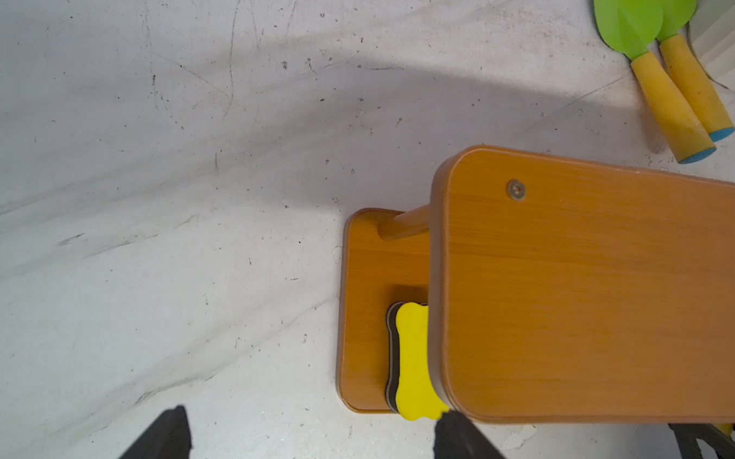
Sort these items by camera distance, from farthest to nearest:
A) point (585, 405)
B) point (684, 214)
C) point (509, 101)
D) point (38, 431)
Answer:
point (509, 101)
point (38, 431)
point (684, 214)
point (585, 405)

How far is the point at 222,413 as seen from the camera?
236 mm

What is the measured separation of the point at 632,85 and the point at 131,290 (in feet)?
1.56

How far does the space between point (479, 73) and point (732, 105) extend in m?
0.29

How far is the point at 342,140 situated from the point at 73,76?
7.72 inches

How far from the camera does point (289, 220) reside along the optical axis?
0.27 m

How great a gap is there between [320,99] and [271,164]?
0.06 meters

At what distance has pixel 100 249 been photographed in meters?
0.22

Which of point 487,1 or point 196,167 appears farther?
point 487,1

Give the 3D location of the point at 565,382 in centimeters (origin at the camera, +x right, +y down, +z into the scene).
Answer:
(7.3, 5.4, 15.1)

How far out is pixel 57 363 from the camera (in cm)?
20.6

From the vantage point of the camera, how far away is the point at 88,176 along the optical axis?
22.4cm

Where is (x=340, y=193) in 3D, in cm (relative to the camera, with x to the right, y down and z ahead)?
(-2.3, -2.6, 28.1)

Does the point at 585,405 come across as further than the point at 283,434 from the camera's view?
No

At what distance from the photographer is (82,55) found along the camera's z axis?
0.757 ft

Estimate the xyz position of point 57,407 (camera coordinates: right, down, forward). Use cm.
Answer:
(-19.3, 10.4, 20.4)

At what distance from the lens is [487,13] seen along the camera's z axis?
34.7 centimetres

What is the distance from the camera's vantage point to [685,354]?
171mm

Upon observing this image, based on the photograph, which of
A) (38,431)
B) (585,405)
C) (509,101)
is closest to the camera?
(585,405)

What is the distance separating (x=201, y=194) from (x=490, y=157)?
19.2 centimetres

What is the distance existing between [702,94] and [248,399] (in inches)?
18.22

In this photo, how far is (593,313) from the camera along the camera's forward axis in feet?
0.52

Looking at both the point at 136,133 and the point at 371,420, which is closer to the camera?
the point at 136,133
